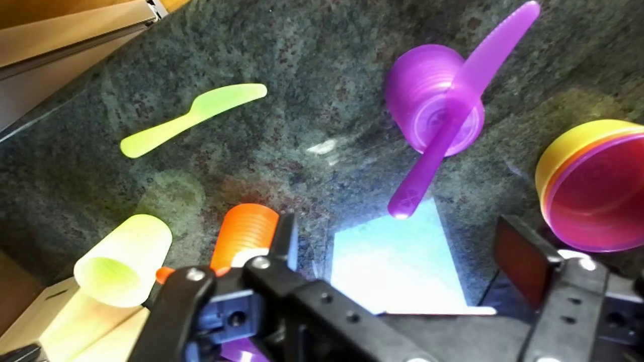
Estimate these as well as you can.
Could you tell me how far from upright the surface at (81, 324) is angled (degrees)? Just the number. 0
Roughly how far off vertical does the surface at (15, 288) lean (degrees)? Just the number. 3
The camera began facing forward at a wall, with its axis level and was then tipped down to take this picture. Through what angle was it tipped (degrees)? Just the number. 57
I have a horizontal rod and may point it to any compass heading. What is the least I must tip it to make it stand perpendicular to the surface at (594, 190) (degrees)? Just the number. 77
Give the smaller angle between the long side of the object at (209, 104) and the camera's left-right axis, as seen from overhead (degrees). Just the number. 26
